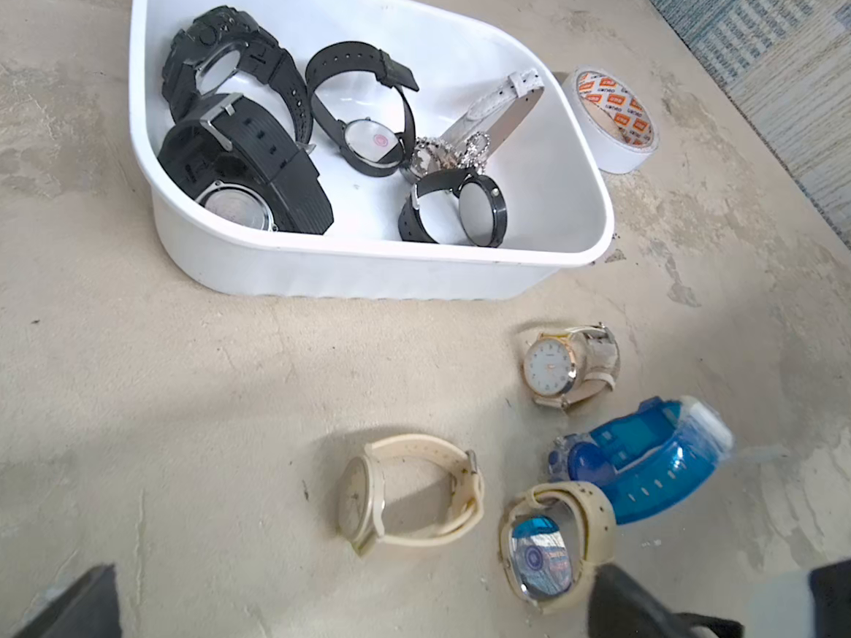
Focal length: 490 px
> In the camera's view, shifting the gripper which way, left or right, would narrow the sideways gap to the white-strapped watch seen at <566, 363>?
Right
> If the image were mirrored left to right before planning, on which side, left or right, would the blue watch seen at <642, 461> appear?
Left
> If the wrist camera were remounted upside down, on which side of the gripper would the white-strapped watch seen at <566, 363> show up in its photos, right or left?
Left
